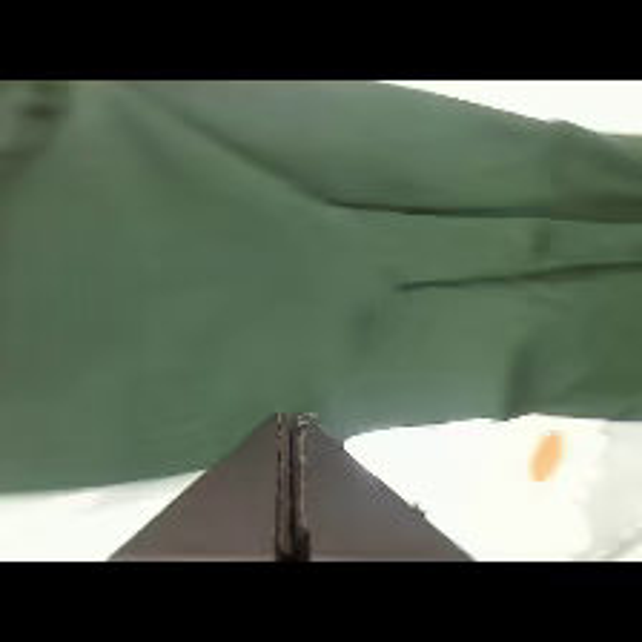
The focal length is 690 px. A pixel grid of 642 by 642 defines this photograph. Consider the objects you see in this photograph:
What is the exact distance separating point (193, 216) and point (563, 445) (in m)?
0.311

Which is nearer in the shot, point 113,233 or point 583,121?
point 113,233

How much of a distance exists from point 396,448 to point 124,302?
0.596 feet

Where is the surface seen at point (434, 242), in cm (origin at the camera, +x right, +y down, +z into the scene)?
(6.9, -4.6, 35.2)

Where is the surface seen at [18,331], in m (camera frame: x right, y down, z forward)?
(-0.100, 0.000, 0.245)

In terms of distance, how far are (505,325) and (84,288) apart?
237 millimetres

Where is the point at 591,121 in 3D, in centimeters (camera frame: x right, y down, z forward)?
(17.0, -12.3, 40.1)

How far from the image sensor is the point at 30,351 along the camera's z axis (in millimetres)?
250

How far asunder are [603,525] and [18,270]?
44.7 centimetres

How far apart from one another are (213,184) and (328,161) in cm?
6.0

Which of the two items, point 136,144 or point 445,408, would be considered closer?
point 136,144

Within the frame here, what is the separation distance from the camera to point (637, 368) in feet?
1.464

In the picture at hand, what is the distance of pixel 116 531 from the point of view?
0.302m

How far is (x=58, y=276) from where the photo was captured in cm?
24.6

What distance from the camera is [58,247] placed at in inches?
9.57

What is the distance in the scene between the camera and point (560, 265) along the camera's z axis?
0.407 meters

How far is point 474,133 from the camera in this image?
348 millimetres

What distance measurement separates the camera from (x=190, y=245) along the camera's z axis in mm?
272

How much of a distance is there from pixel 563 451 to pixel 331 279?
0.240 m

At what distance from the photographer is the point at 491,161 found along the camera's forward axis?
1.182 ft

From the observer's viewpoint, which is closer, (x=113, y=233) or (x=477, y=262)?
(x=113, y=233)
